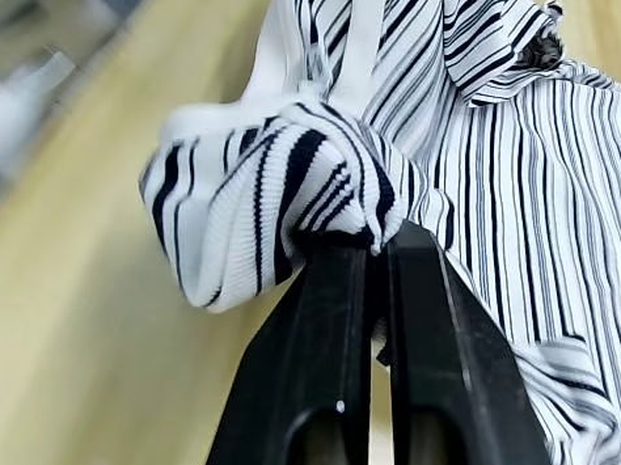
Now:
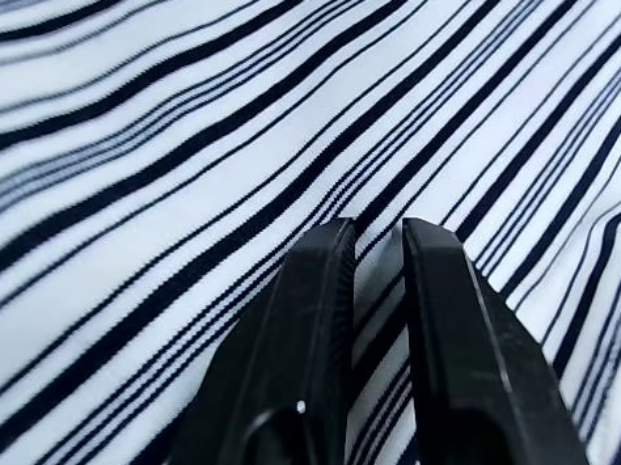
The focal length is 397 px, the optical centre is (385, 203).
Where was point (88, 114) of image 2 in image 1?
moved
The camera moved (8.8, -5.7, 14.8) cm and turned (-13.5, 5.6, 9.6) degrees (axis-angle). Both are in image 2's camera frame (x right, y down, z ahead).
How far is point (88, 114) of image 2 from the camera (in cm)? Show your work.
Same point in image 1: it moved, so can't triangulate
Depth by eye ≈ 9.4 cm
